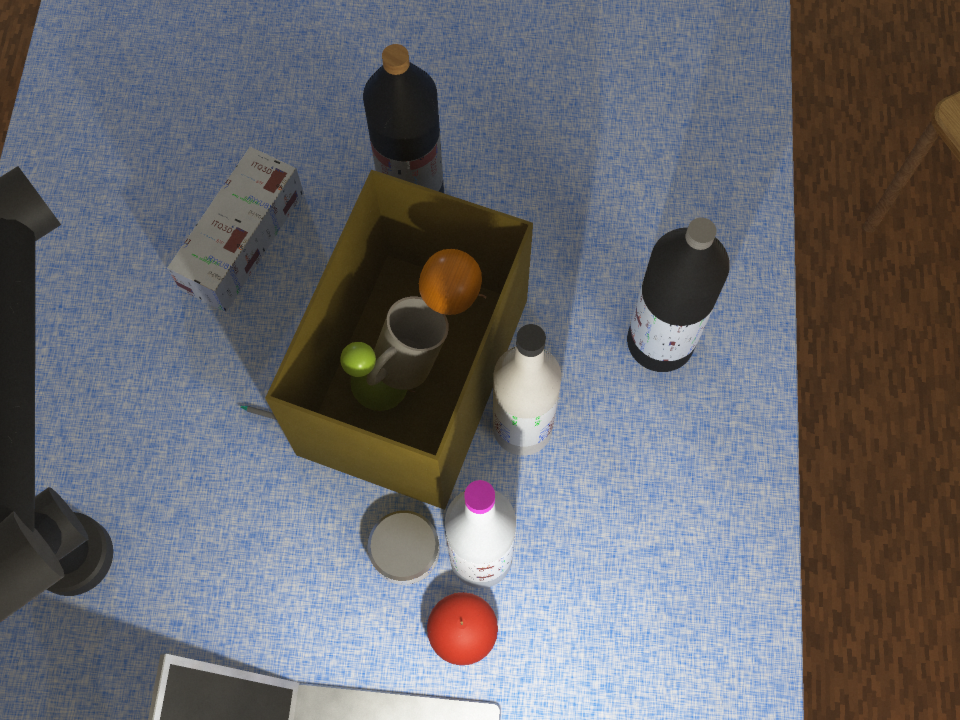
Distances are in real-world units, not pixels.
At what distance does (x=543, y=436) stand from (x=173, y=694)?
0.51m

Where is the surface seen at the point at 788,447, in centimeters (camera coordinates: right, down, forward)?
(38.7, 11.0, 146.5)

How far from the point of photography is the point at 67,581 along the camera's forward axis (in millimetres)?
1375

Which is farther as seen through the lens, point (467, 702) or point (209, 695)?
point (467, 702)

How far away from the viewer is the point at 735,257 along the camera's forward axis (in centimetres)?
155.9

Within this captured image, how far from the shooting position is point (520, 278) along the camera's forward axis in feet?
4.56

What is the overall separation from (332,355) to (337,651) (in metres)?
0.36

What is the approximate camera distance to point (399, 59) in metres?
1.30

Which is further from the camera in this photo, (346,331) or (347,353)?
(346,331)

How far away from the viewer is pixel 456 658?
1.32m

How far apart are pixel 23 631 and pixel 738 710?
0.85m

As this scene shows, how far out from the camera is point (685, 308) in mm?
1310

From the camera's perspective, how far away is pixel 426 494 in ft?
4.59

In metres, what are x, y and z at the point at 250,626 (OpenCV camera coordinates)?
(-0.273, 0.317, 1.389)

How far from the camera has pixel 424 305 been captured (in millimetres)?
1374

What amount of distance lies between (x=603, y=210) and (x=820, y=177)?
1.26m

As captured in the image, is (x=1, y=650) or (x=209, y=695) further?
(x=1, y=650)
